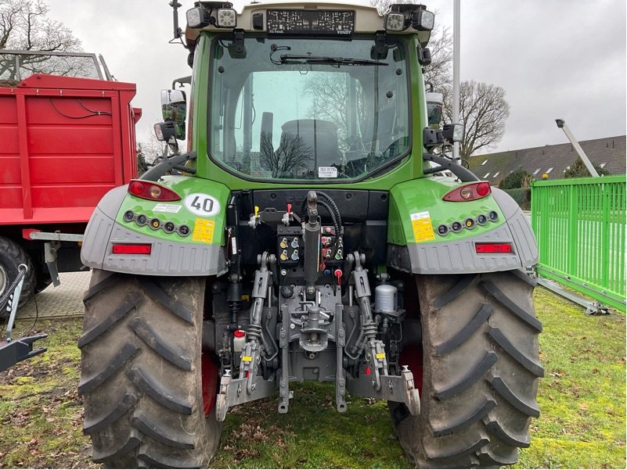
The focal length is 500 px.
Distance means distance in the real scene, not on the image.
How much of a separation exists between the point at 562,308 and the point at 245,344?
234 inches

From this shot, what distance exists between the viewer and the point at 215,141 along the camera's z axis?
308cm

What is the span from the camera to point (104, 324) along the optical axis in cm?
241

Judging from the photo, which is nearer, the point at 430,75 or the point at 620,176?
the point at 620,176

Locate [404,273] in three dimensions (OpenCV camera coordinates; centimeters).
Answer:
(60, 25, 326)

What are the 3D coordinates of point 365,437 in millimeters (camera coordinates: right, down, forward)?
(349, 1371, 3359)

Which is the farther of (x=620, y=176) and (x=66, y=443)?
(x=620, y=176)

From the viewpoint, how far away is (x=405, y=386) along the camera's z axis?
7.99 feet

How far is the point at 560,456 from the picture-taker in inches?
125

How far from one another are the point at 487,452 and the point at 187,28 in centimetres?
303

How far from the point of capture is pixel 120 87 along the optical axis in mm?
6527

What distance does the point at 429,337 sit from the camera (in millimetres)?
2521

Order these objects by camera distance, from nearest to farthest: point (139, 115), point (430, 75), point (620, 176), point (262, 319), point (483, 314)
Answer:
point (483, 314) → point (262, 319) → point (620, 176) → point (139, 115) → point (430, 75)

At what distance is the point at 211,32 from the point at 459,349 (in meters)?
2.35

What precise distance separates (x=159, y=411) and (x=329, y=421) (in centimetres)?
155

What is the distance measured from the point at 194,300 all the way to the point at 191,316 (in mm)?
88

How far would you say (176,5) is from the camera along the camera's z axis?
343cm

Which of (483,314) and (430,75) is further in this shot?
(430,75)

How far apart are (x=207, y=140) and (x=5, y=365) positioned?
1846 millimetres

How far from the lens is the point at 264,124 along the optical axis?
308cm

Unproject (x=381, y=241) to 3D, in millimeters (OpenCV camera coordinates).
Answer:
(437, 40, 3188)

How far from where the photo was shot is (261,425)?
3.49m

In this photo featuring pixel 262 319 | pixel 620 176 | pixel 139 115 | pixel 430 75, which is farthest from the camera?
pixel 430 75
